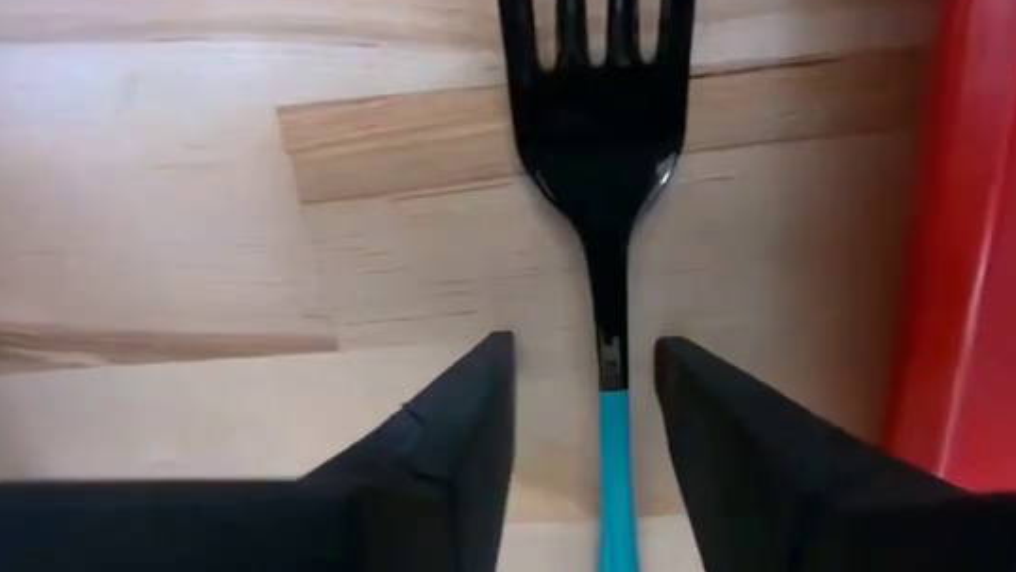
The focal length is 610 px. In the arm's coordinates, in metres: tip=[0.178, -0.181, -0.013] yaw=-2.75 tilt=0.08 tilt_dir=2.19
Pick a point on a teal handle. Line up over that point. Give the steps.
Teal handle: at (616, 491)
Where the gripper would land: (598, 362)
Offset right in the image ≈ 0.005 m
Offset up in the image ≈ -0.030 m
Image right, in the arm's axes = (cos(yaw), sin(yaw)) = (cos(-2.75), sin(-2.75)) = (-0.924, -0.382)
Image up, in the arm's axes = (-sin(yaw), cos(yaw)) = (0.382, -0.924)
Move = offset right · image right + offset up · image up = 0.005 · (-0.924, -0.382) + (-0.030) · (0.382, -0.924) = (-0.016, 0.026) m
New position = tip + move = (0.178, -0.181) + (-0.016, 0.026) = (0.162, -0.155) m
Length of the move = √((-0.016)² + 0.026²) = 0.031 m
Lined up already (within 0.02 m)? 0.031 ≥ 0.02, so no
